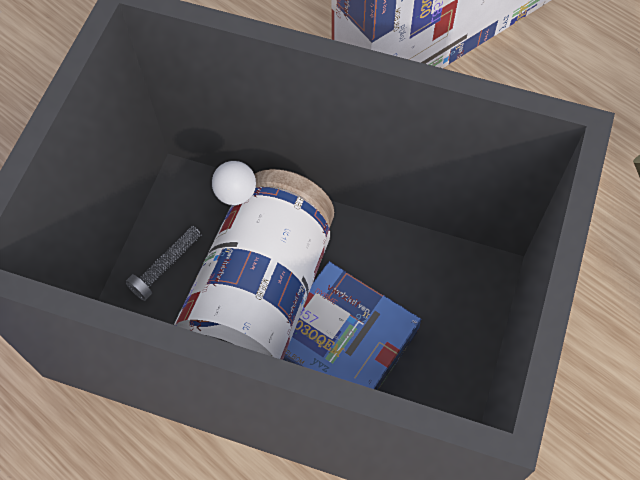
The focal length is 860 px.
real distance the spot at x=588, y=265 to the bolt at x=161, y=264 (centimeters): 30.1
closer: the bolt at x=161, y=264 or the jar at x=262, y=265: jar
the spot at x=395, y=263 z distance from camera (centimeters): 61.2
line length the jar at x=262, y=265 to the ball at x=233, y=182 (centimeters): 5.6
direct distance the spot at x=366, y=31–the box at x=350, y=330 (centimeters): 20.2
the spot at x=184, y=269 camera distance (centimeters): 61.2
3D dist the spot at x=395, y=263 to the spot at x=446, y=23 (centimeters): 18.1
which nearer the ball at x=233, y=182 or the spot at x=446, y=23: ball at x=233, y=182
